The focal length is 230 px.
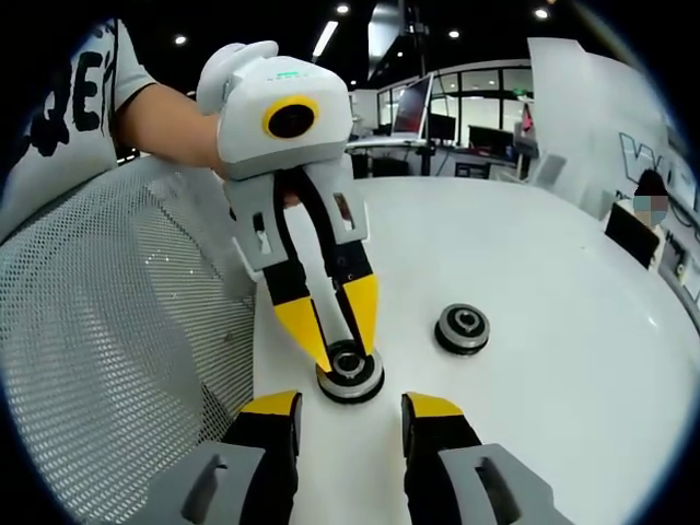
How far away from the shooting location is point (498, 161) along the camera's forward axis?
163.0 cm

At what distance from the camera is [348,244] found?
0.135 meters

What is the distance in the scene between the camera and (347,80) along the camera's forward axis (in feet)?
11.312

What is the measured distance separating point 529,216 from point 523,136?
2.014 m

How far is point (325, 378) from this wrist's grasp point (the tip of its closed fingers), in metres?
0.020

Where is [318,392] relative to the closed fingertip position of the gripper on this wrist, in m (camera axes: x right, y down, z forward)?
(-0.026, 0.014, 0.013)

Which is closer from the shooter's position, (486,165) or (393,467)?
(393,467)

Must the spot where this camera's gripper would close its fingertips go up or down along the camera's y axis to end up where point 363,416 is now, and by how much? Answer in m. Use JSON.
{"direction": "down", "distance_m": 0.023}

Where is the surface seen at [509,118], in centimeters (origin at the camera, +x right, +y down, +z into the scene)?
(211.7, -215.7, 200.0)

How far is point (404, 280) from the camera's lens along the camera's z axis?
0.230 meters

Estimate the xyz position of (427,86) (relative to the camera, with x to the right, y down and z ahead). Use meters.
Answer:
(0.227, -0.582, 0.493)

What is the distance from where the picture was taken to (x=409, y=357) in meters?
0.158

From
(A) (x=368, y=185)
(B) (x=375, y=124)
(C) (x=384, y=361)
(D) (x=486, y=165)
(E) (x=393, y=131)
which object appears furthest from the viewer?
(B) (x=375, y=124)

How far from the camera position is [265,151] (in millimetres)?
103

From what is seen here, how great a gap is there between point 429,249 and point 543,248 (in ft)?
0.731

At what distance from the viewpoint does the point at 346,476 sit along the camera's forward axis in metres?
0.093

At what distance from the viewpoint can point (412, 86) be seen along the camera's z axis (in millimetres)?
604

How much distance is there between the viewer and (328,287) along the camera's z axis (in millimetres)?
225

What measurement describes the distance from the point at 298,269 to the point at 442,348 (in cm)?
12.0

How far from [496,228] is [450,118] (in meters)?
2.540

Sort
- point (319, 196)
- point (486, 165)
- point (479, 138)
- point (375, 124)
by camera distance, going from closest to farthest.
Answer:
1. point (319, 196)
2. point (486, 165)
3. point (479, 138)
4. point (375, 124)

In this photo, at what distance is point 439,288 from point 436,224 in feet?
0.539

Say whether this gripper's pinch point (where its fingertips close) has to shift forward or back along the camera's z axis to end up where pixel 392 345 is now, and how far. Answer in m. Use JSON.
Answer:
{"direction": "forward", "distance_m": 0.042}

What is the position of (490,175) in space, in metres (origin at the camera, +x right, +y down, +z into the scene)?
(1.269, -0.944, 1.691)

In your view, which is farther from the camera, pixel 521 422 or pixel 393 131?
pixel 393 131

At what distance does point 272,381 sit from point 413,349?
105mm

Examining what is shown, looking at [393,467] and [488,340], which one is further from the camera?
[488,340]
